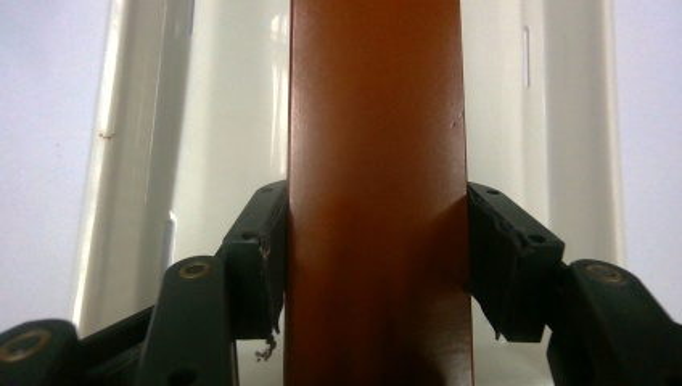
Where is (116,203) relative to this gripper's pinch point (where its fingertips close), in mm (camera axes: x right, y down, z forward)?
(-85, -5, 6)

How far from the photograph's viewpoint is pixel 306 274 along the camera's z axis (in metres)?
0.08

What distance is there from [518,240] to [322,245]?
4.1 centimetres

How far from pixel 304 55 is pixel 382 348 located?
71mm

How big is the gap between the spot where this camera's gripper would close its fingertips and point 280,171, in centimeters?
6.0

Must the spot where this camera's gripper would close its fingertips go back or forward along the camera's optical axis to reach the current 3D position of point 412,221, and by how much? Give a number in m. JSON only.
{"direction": "back", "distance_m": 0.031}

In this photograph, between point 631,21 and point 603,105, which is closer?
point 603,105

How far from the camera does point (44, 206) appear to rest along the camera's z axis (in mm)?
137

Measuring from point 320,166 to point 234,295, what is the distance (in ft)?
0.11

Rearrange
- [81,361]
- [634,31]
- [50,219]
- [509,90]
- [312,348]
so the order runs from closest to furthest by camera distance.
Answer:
[81,361] → [312,348] → [50,219] → [509,90] → [634,31]

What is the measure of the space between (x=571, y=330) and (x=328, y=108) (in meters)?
0.07

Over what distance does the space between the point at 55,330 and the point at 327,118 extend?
0.07 meters

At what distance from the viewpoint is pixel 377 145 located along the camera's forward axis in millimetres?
83

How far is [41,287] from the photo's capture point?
0.440ft

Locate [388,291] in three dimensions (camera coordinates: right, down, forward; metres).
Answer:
(0.011, 0.022, 0.079)

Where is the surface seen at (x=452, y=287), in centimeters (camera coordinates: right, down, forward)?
(2.6, 2.1, 7.9)

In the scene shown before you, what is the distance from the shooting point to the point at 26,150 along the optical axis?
13.7cm

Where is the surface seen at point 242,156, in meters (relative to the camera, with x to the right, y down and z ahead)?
(-0.043, -0.016, 0.155)

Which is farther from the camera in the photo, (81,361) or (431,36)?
(431,36)

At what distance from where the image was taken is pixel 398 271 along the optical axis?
8.0 cm

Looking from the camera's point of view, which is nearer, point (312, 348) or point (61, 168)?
point (312, 348)

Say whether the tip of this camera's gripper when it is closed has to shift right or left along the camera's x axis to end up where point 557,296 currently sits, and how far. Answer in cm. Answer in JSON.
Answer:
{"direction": "right", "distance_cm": 3.4}

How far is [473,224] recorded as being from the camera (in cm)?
8.2

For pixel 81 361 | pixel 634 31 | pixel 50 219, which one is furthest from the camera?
pixel 634 31

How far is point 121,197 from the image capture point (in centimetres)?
12.2

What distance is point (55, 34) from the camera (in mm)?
142

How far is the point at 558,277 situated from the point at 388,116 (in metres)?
0.05
